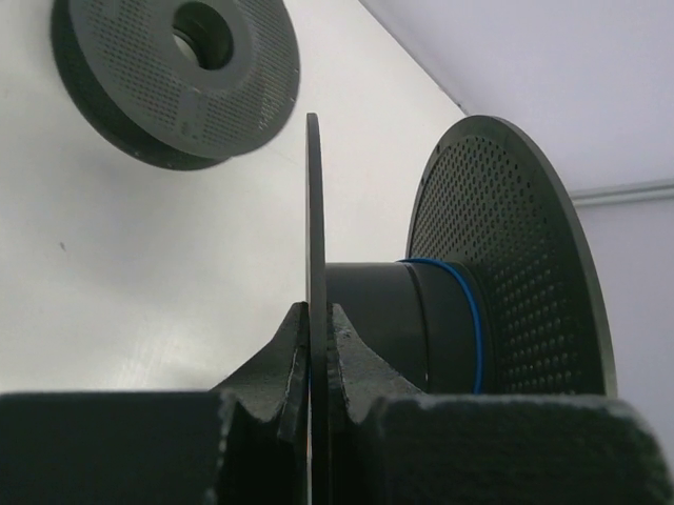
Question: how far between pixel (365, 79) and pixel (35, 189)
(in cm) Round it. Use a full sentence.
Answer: Measured point to point, pixel (365, 79) and pixel (35, 189) are 41 cm apart.

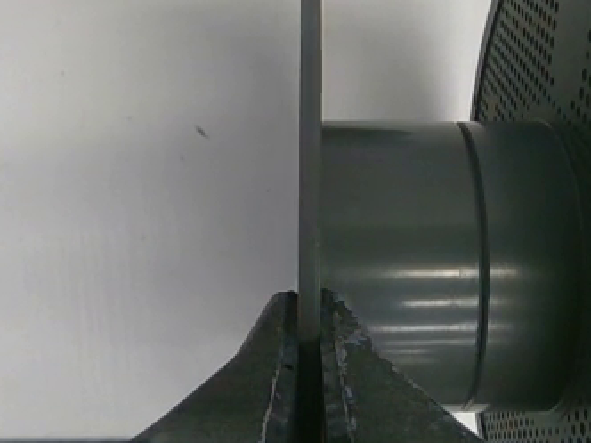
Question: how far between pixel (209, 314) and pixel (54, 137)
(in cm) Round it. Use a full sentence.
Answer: Measured point to point, pixel (209, 314) and pixel (54, 137) are 10 cm apart.

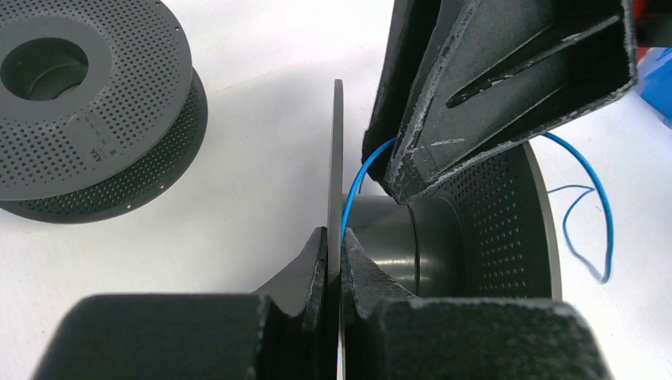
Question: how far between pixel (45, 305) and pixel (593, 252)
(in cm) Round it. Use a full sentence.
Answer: Measured point to point, pixel (45, 305) and pixel (593, 252) are 48 cm apart.

